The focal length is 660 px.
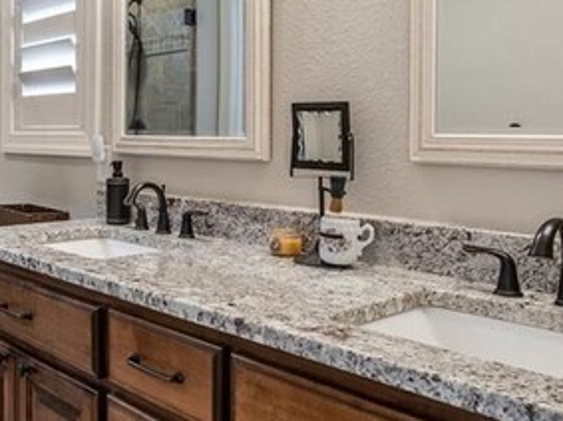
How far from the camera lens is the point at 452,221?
4.77ft

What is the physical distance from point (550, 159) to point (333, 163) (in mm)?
450

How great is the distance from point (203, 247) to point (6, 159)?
1.39 metres

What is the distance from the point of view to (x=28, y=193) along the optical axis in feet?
8.43

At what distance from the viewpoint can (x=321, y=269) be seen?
1.48m

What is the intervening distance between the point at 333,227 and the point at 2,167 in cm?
180

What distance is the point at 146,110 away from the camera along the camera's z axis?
207cm

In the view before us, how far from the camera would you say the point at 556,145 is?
132 cm

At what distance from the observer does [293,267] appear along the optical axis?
1502 millimetres

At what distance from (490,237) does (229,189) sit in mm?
737

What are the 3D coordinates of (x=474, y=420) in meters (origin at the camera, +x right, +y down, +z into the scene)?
(0.21, 0.24, 0.85)

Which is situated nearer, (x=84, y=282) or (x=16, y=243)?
(x=84, y=282)

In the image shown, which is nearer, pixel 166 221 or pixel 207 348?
pixel 207 348

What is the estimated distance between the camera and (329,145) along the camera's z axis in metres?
1.59

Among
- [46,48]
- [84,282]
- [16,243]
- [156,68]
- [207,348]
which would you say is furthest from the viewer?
[46,48]

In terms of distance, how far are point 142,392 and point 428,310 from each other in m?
0.55

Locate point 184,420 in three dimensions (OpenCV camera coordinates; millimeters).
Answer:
(-174, 360, 1180)

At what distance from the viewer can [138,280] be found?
1.28 meters

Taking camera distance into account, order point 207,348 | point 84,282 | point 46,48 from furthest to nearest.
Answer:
point 46,48 > point 84,282 > point 207,348

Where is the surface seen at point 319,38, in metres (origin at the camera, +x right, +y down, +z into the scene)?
(0.09, -0.42, 1.61)

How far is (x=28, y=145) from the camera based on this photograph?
251 cm

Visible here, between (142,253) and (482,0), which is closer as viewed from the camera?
(482,0)

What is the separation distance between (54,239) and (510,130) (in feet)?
3.98
